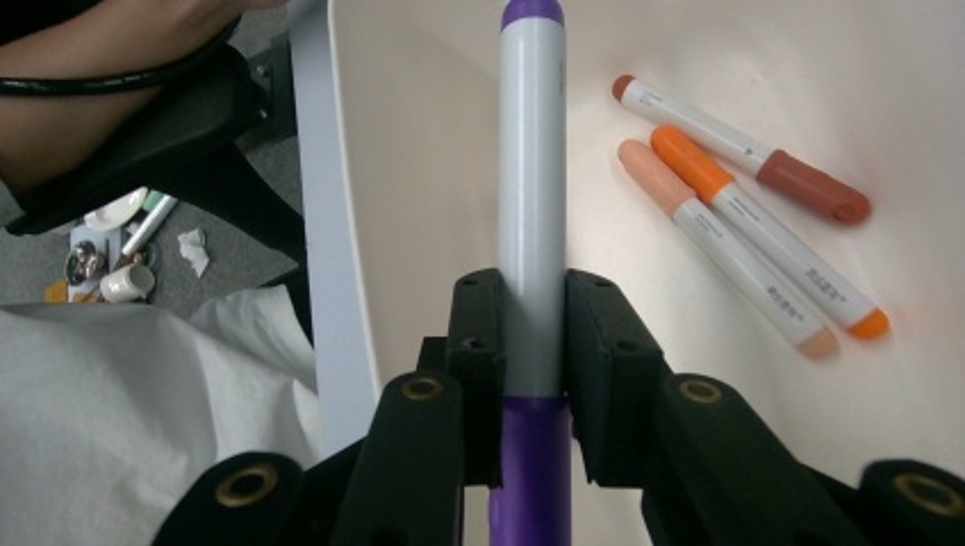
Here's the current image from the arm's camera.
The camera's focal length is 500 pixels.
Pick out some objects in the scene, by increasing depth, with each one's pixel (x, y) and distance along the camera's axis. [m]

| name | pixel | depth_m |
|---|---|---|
| orange marker | [850, 308] | 0.205 |
| peach marker | [820, 192] | 0.215 |
| peach marker | [722, 246] | 0.227 |
| white cloth | [110, 412] | 0.336 |
| black chair | [183, 144] | 0.358 |
| white cup | [128, 283] | 1.300 |
| crumpled white paper | [192, 244] | 1.315 |

